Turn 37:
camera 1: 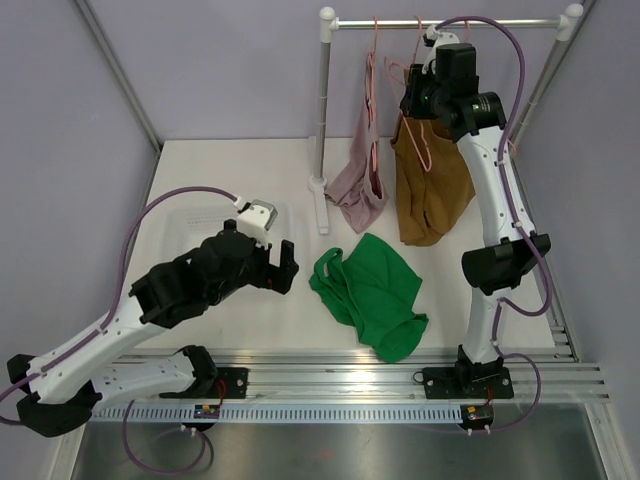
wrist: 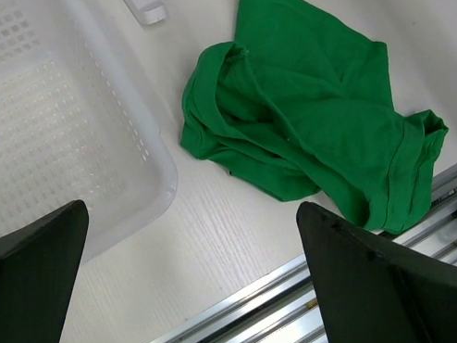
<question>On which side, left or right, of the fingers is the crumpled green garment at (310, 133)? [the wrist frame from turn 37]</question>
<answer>right</answer>
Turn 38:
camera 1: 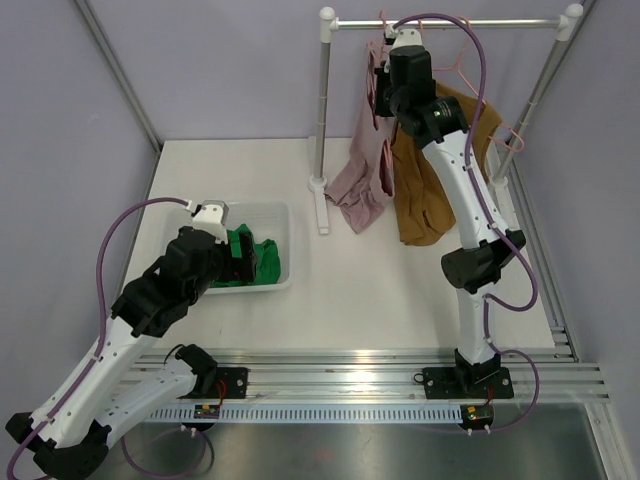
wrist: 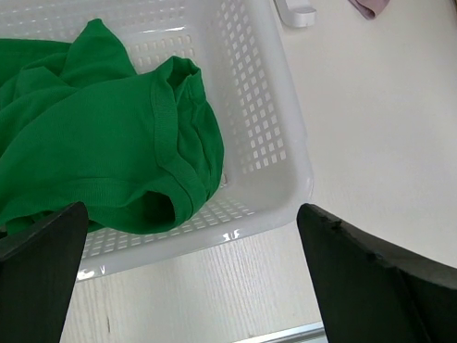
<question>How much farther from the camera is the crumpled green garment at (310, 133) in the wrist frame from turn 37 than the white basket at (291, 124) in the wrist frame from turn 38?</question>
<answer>9.9 cm</answer>
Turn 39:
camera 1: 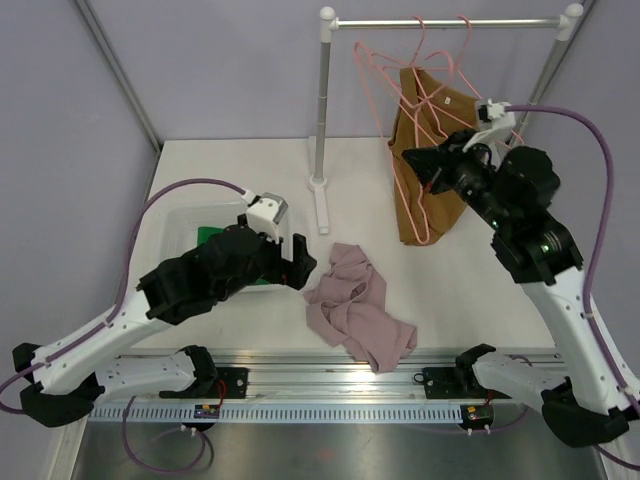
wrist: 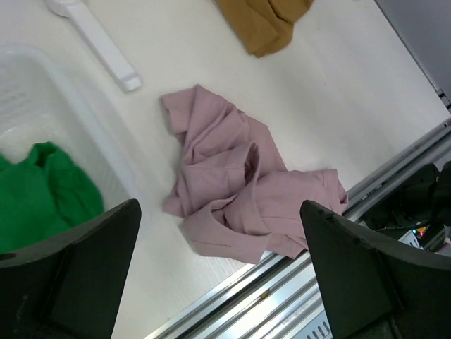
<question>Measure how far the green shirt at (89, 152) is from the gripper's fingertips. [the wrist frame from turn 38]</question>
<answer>approximately 17.1 cm</answer>
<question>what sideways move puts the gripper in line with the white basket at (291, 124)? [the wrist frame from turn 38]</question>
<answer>right by 7.5 cm</answer>
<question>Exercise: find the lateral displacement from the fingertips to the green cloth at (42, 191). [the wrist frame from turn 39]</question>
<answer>left by 22.0 cm</answer>
